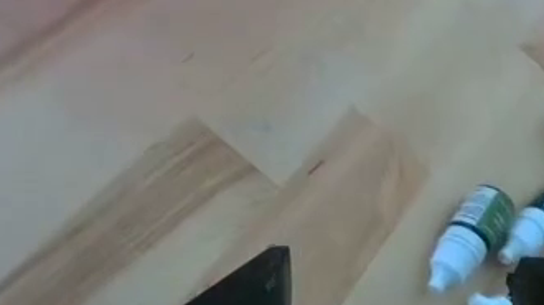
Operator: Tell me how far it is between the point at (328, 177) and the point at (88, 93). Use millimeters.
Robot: 90 millimeters
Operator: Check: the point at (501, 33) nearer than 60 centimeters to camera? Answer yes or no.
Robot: yes
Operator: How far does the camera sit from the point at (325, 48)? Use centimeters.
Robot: 22.8 centimeters
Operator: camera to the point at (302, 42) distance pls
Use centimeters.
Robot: 22.7 centimeters
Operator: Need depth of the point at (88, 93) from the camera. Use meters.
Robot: 0.198 meters
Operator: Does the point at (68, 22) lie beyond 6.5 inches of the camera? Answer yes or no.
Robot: yes
